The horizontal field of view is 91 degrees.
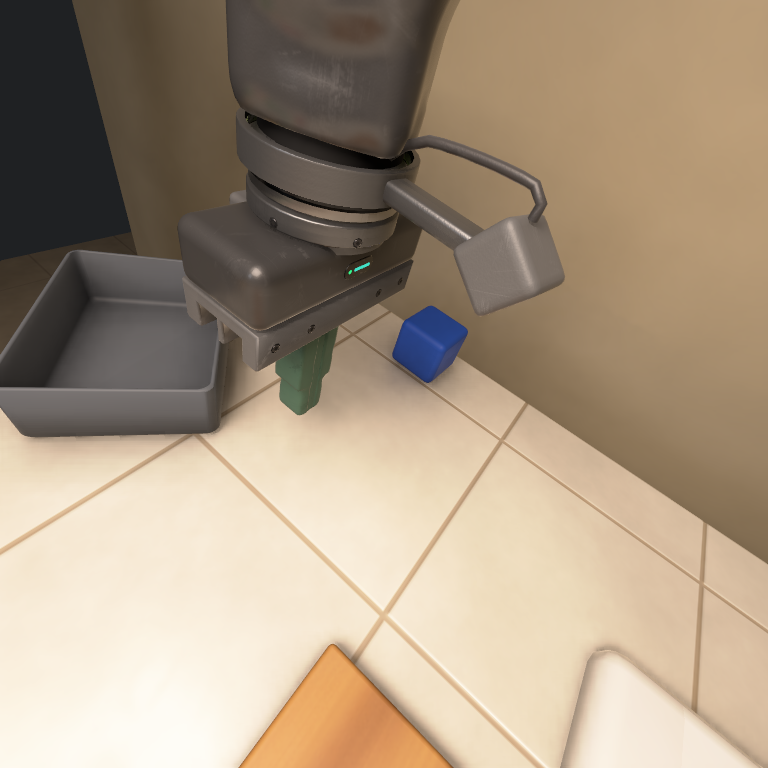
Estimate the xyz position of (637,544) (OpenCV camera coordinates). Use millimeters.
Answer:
(203, 128, 301)

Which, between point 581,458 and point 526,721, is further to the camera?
point 581,458

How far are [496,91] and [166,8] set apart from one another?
2.407 feet

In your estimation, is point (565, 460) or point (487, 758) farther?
point (565, 460)

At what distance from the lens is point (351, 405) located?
1.071 ft

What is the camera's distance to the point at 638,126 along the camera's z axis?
1.399 feet

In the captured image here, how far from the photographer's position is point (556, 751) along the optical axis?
7.91 inches

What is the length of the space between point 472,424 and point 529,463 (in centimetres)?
5.9

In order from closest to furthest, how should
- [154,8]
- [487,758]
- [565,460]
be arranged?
[487,758]
[565,460]
[154,8]

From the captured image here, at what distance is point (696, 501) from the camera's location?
596 millimetres

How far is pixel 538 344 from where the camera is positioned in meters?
0.626

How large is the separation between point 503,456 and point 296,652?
213 millimetres

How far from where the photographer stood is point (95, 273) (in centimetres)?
31.8

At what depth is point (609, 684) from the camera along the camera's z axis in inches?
8.41

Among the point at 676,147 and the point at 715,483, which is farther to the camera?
the point at 715,483

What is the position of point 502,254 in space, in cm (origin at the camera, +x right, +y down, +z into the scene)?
(3.4, -3.7, 10.8)

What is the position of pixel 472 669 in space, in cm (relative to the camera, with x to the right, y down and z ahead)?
(5.1, 16.5, 21.7)

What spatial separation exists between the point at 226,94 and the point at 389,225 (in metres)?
0.868

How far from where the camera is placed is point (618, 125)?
1.431ft

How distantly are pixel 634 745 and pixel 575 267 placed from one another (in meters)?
0.512

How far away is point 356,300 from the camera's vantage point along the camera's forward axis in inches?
7.37

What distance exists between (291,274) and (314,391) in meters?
0.119

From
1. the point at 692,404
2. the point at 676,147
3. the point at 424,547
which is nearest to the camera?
the point at 424,547
